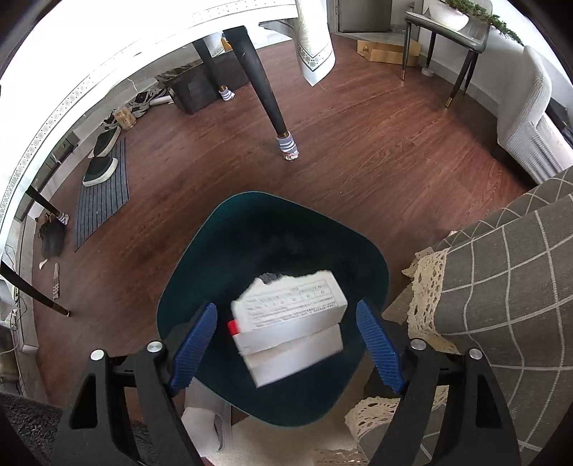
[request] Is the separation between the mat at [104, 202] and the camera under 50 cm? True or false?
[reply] False.
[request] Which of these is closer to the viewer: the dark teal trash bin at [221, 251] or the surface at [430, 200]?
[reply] Should be the dark teal trash bin at [221, 251].
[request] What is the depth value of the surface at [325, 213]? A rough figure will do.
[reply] It's 55 cm away.
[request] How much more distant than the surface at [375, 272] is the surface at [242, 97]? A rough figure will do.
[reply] Approximately 60 cm.
